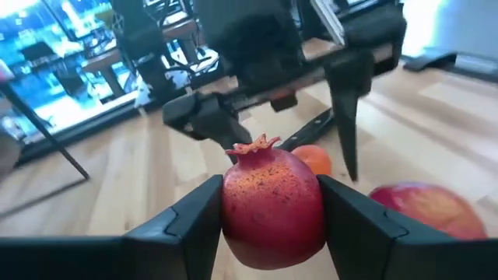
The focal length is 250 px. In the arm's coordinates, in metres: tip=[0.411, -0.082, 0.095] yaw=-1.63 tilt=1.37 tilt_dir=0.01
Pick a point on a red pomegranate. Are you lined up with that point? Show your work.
Red pomegranate: pixel (271, 206)
Going straight down, the gripper lands at: (274, 186)
Gap right in the image ≈ 0.001 m
Gap up in the image ≈ -0.021 m
Image right, in the arm's axes = (cos(yaw), sin(yaw)) = (cos(-1.63), sin(-1.63)) = (-0.059, -0.998)
Image up, in the arm's axes = (-sin(yaw), cos(yaw)) = (0.998, -0.059)
Move = gap right * image right + gap up * image up = 0.001 * (-0.059, -0.998) + (-0.021) * (0.998, -0.059) = (-0.021, 0.000) m
Goal = tip + move = (0.411, -0.082) + (-0.021, 0.000) = (0.390, -0.082) m
Length of the move = sqrt((-0.021)^2 + 0.000^2) = 0.021 m
Lined up (within 0.02 m)? 0.021 >= 0.02, so no
